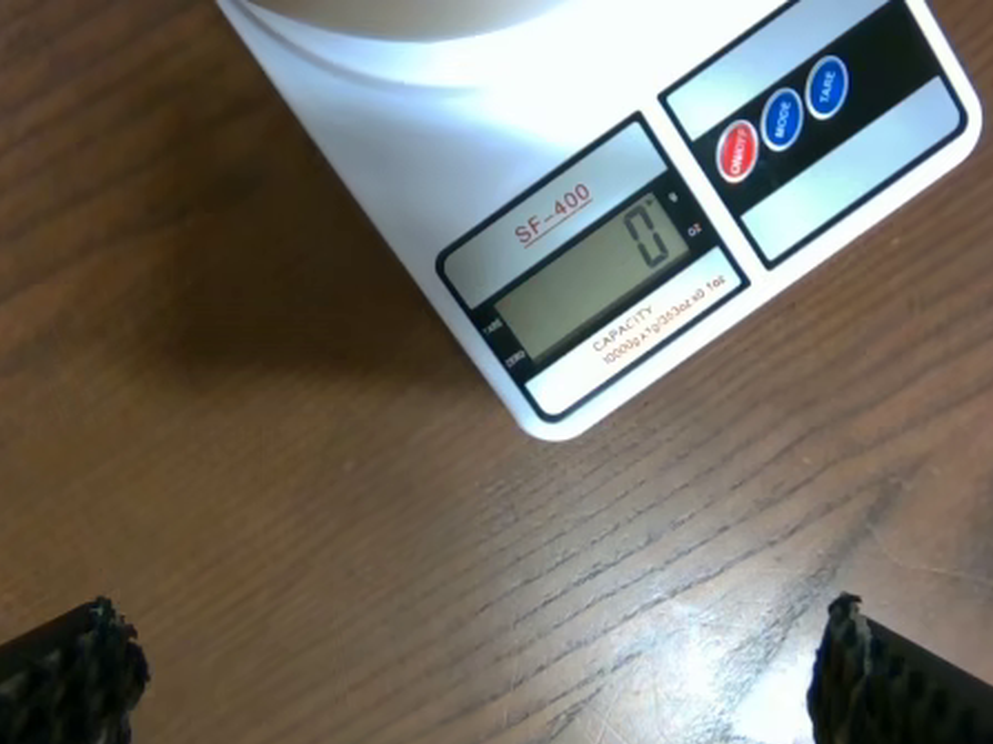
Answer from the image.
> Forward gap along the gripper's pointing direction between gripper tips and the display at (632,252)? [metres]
0.121 metres
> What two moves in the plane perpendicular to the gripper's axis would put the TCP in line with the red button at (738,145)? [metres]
Right 0.069 metres, then up 0.049 metres
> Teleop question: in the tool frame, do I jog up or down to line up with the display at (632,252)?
Up
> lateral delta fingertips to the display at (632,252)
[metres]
Right 0.041 metres
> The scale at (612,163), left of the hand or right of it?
Right
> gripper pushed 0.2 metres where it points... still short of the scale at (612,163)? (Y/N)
N
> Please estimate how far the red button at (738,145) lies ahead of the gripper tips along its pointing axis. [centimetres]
13.1 centimetres
